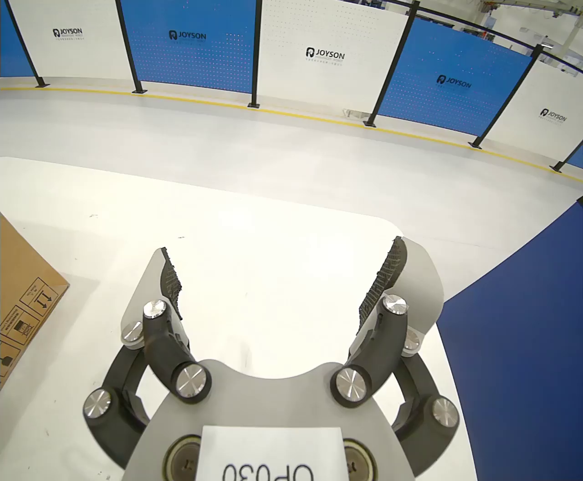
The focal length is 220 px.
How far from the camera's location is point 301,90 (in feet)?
7.576

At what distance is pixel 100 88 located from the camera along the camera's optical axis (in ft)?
8.024

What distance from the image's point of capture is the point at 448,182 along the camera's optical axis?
6.053 ft

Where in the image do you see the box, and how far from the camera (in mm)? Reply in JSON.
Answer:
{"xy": [23, 292], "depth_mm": 253}

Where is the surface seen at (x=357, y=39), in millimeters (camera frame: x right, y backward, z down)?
(811, -1931, -1909)

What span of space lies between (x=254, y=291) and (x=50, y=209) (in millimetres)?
420

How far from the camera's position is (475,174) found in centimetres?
202.1

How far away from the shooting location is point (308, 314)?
32.7cm

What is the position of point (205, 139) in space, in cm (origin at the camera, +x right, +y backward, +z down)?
(-59.5, -187.8, -85.1)

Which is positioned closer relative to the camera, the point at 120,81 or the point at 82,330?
the point at 82,330

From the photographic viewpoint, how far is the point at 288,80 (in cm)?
225.6

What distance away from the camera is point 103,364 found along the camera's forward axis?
259 millimetres

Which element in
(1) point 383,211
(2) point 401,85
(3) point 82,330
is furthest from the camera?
(2) point 401,85

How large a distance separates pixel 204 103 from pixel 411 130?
2.430 m

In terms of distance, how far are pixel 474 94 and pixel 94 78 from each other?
4.246 meters

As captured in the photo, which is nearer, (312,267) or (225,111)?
(312,267)

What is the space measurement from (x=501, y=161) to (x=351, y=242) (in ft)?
11.047

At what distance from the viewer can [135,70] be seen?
7.618 ft
